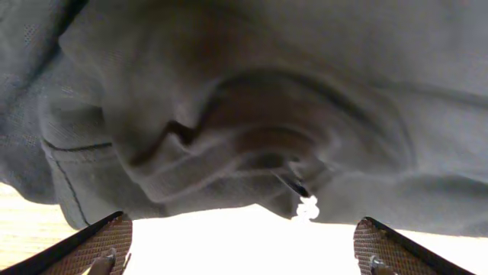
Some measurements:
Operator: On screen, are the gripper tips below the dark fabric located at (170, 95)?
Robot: Yes.
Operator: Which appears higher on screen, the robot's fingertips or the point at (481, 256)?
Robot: In the picture, the robot's fingertips appear higher than the point at (481, 256).
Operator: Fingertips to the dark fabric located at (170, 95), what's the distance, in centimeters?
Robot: The gap is 6.3 centimeters.
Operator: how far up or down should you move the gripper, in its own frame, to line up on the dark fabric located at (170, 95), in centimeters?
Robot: Move the gripper 4.1 centimeters up.
